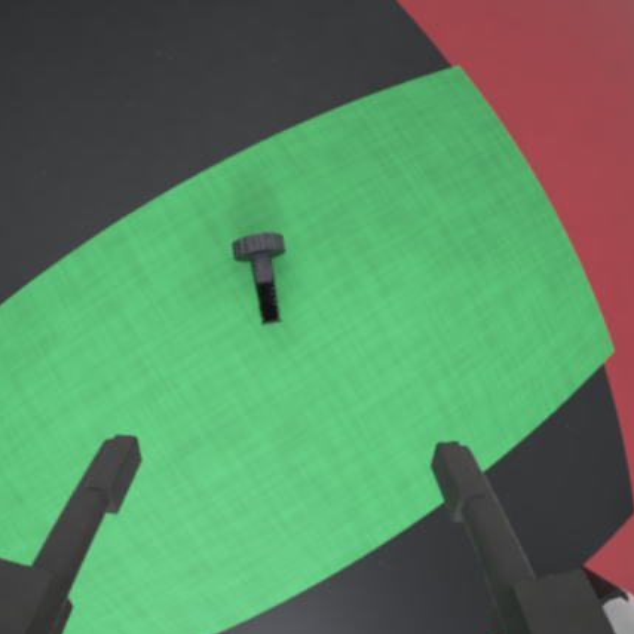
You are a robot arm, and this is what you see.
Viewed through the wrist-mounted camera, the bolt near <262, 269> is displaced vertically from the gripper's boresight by 1.6 inches up.
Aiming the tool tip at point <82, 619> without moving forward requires 5.5 inches left and 6.9 inches down.
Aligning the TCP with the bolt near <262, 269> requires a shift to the left.
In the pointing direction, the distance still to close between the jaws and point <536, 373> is 4.7 inches.
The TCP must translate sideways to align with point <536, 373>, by 7.0 inches right.
